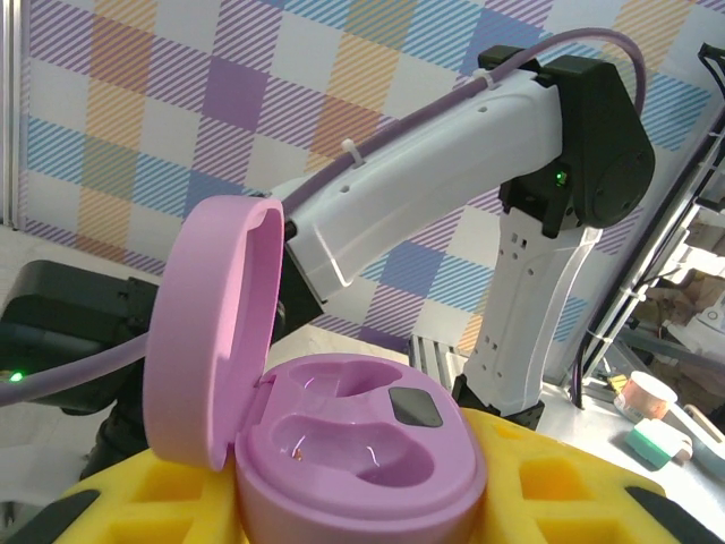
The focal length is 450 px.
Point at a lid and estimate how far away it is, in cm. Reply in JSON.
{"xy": [210, 329], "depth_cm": 5.2}
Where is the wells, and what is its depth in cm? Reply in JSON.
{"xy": [323, 436], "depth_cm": 7.1}
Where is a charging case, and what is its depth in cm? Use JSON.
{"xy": [363, 499], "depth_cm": 5.5}
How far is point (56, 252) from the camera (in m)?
0.67
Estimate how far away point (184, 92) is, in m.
0.67
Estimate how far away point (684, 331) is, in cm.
118.6
